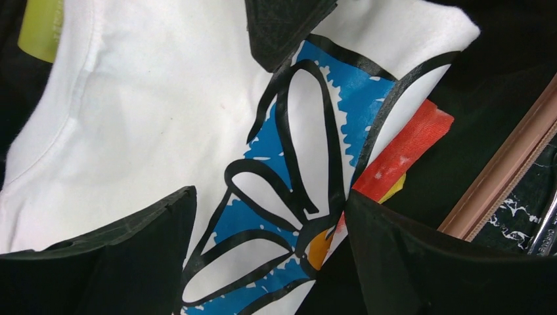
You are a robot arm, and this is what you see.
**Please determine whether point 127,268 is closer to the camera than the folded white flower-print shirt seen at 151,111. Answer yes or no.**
yes

